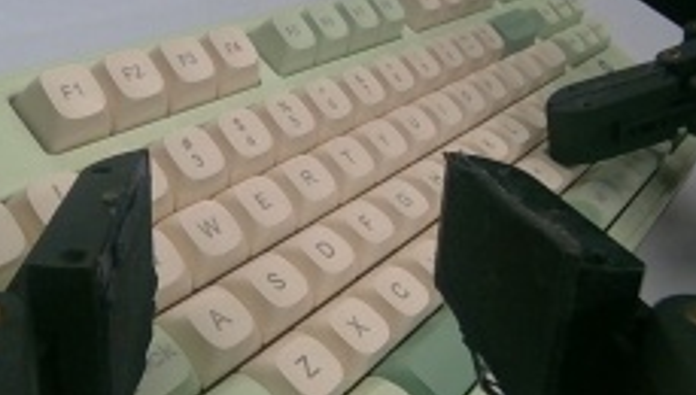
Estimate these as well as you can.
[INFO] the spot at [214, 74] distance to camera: 18.0cm
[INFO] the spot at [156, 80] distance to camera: 16.5cm
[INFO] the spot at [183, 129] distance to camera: 16.0cm
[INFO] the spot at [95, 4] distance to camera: 24.0cm
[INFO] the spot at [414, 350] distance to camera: 15.9cm
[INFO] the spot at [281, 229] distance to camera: 16.4cm
